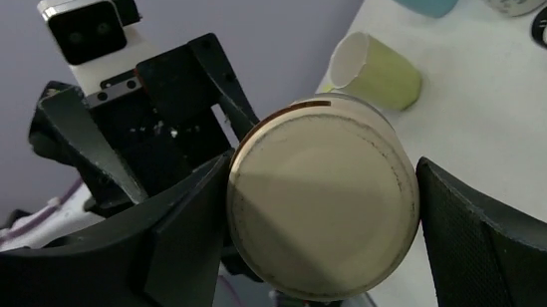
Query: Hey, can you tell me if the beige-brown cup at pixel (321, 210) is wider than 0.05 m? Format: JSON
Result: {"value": true}
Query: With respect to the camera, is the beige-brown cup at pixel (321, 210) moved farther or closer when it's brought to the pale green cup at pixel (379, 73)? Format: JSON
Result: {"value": "farther"}
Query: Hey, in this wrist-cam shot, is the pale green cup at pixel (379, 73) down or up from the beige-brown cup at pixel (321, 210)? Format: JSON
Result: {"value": "up"}
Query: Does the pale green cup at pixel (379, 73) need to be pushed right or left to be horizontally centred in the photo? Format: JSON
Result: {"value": "left"}
